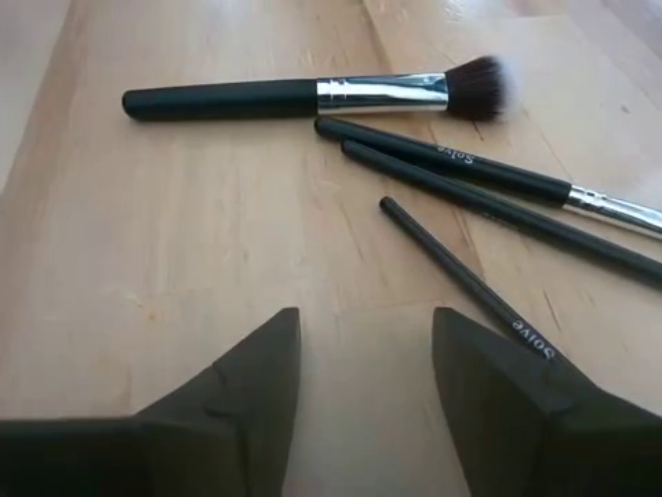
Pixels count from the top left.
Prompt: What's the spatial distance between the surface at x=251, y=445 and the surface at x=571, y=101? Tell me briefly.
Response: Roughly 6.7 inches in a straight line.

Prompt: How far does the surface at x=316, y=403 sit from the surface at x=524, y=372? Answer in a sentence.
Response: It comes to 1.9 inches.

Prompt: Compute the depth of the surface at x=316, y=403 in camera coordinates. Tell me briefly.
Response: Depth: 4.0 inches.

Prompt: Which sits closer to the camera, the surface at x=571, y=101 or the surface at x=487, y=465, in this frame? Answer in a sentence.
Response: The surface at x=487, y=465 is closer to the camera.

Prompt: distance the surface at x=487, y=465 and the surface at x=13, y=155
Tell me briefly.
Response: Looks like 6.6 inches.

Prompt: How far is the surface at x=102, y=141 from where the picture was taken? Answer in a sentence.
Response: That's 6.0 inches.

